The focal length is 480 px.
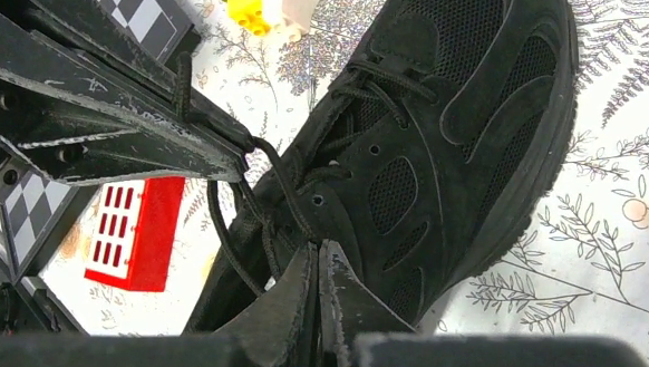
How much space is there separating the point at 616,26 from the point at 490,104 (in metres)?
0.084

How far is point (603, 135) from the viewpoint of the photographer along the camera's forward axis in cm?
21.8

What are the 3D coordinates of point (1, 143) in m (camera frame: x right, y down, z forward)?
(-0.114, -0.014, 0.168)

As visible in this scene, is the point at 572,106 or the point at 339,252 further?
the point at 572,106

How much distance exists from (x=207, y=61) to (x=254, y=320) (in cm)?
34.5

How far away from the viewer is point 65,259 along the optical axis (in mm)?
465

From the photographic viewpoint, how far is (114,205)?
1.225ft

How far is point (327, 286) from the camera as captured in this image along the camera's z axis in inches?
4.12

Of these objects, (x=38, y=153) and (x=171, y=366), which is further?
(x=38, y=153)

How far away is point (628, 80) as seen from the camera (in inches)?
8.52

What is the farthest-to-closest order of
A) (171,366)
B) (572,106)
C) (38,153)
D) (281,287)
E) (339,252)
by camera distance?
(572,106)
(38,153)
(339,252)
(281,287)
(171,366)

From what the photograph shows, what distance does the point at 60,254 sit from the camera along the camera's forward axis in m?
0.470

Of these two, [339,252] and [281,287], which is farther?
[339,252]

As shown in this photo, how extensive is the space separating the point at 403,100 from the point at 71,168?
13.2 cm

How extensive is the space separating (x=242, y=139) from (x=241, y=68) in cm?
22.1

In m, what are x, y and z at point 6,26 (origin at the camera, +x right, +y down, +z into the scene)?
(-0.091, -0.045, 0.137)

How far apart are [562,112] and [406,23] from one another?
0.080m

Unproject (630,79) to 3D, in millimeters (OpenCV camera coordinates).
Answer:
(137, -47, 216)

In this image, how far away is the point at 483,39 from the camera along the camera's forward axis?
197 millimetres

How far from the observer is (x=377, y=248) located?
188mm

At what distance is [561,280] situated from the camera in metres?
0.215

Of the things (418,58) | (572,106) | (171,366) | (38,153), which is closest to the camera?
(171,366)

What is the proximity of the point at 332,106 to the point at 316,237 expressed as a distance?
59 mm
